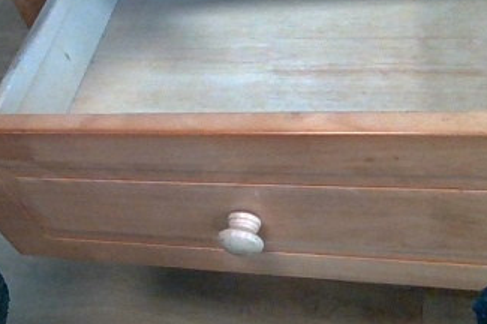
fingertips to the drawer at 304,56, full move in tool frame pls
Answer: right 8.2 cm, then down 9.2 cm, then forward 35.1 cm
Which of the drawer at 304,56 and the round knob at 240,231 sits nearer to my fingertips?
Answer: the round knob
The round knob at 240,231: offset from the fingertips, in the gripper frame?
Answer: right 2.1 cm, then down 12.4 cm, then forward 17.7 cm
